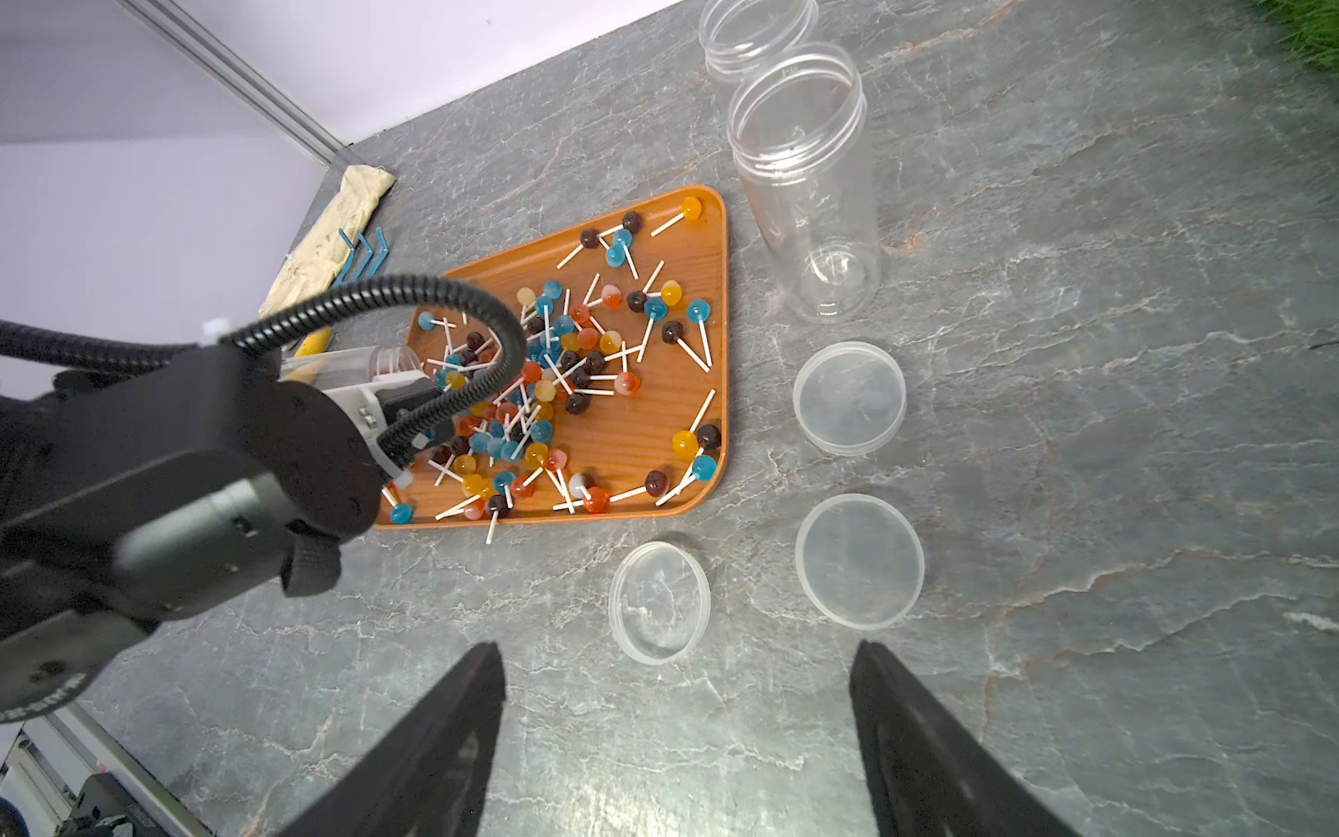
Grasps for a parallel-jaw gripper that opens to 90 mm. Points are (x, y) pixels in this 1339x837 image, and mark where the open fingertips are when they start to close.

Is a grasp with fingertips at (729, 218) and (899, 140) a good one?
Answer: Yes

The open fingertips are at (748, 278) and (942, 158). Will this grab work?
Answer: No

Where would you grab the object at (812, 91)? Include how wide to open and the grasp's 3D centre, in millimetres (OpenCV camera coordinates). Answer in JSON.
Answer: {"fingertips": [[724, 193], [894, 122]], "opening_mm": 74, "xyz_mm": [58, -101, 207]}

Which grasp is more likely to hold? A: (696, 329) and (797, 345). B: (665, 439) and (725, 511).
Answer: B

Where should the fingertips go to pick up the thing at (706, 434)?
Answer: [[666, 435], [737, 499]]

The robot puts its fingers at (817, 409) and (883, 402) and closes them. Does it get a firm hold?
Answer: No

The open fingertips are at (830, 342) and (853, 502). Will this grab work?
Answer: No

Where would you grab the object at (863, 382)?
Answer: [[777, 421], [928, 379]]

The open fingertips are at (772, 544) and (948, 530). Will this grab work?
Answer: Yes

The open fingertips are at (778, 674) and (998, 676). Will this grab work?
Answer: No

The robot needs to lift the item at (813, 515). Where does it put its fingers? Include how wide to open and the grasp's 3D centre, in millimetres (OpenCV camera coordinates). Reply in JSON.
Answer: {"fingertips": [[790, 610], [928, 510]], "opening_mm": 77, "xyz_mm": [87, 67, 220]}

